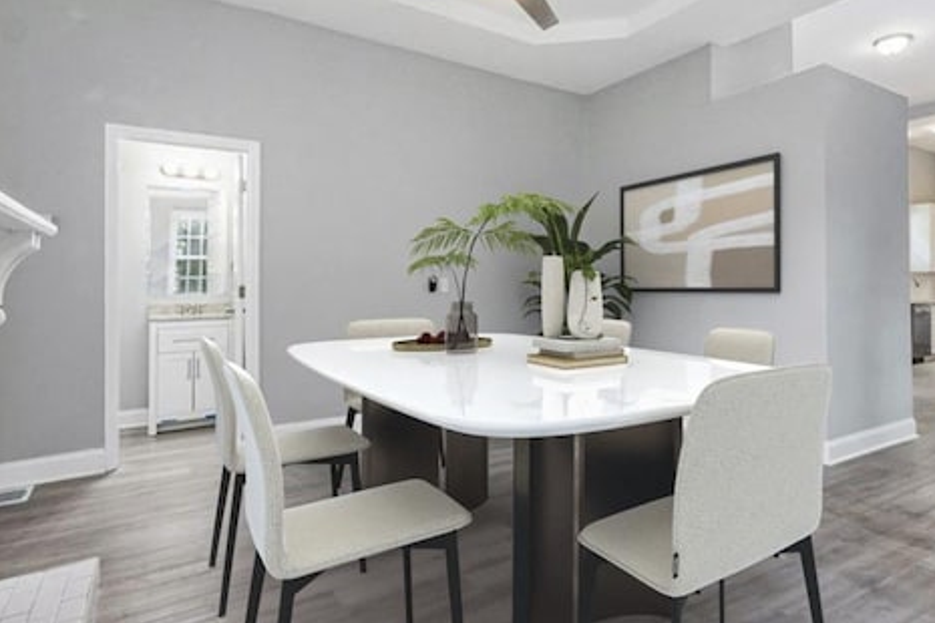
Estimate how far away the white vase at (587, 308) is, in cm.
193.8
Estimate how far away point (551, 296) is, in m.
1.981
